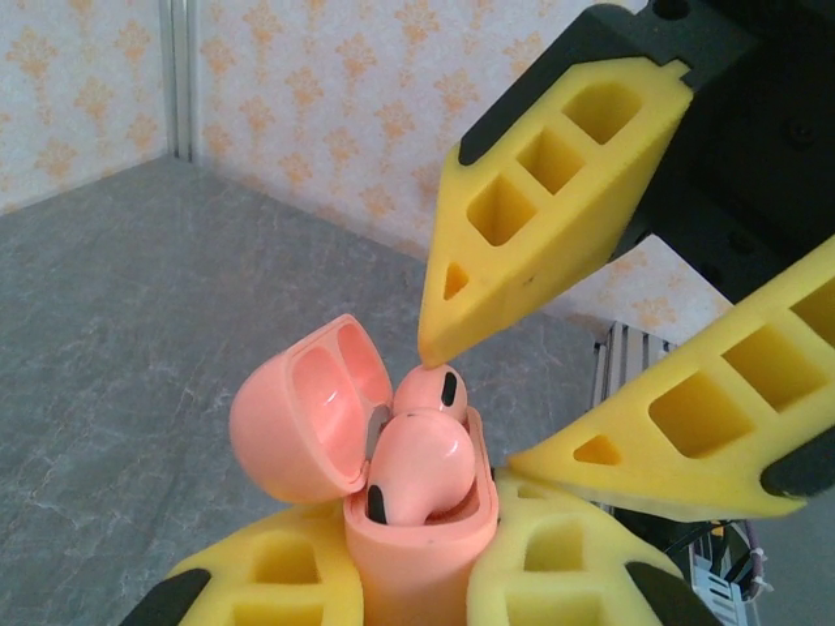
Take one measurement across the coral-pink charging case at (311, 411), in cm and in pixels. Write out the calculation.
True span ≈ 2.1 cm
Endpoints: (277, 356), (360, 489)
Apparent span = √((360 - 277)² + (489 - 356)²) = 157 px
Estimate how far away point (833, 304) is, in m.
0.074
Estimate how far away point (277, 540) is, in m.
0.071
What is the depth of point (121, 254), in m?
0.591
